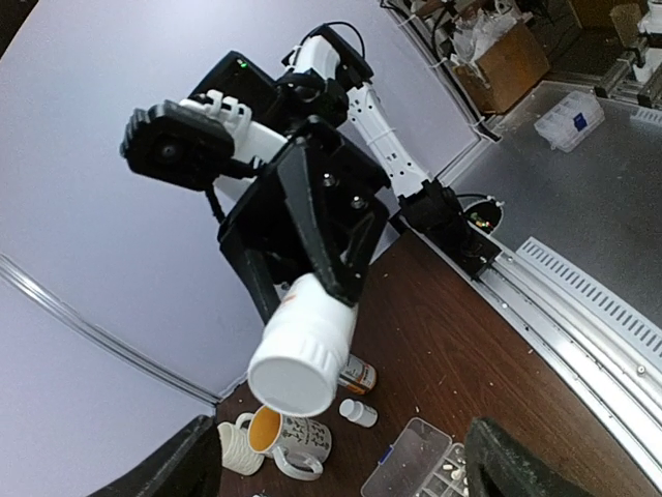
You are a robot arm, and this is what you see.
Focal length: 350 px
What's the distance to the surface at column 87, row 91 from the camera position, in centimetres? Tell me briefly.

Looks like 51.7 centimeters.

is the surface at column 588, row 163 nearer to camera compared to the surface at column 137, row 136

No.

Could you tell me how far apart the surface at column 588, row 163 and the surface at column 226, row 167 really are, in centimetres? Tell me briefly.

Just about 60.4 centimeters.

Guess how far the surface at column 570, row 346 is from the lens. Measure in centimetres. Tell me briefly.

36.7 centimeters from the camera.

dist the surface at column 339, row 440 to the surface at column 570, row 346, in centimetres? Tell me briefly.

Best guess: 38.9 centimeters.

Work out how far the surface at column 339, row 440 is from the camera's viewpoint. Measure in centimetres. Tell me briefly.

53.4 centimeters.

